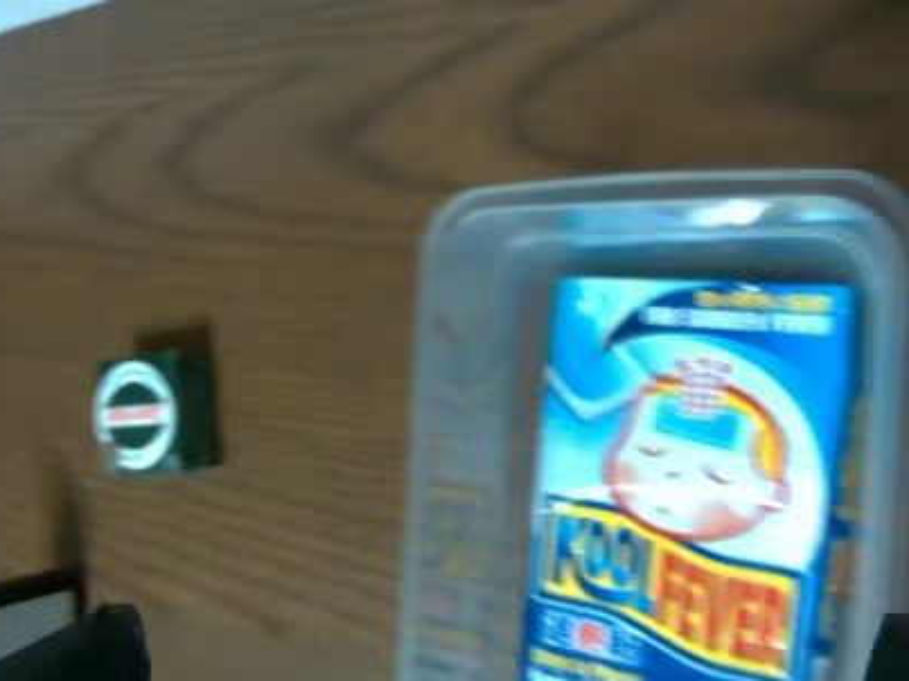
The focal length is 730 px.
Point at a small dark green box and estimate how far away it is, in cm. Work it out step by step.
Pixel: (154, 407)
Edge pixels: (92, 417), (214, 408)
Size in pixels = √((214 − 92)² + (417 − 408)²) = 122 px
Physical size ≈ 6.6 cm
Depth = focal length × physical size ÷ size in pixels = 730 × 6.6 ÷ 122 = 39.5 cm
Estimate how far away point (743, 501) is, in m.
0.24
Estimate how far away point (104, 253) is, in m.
0.42
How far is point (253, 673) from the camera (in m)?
0.38
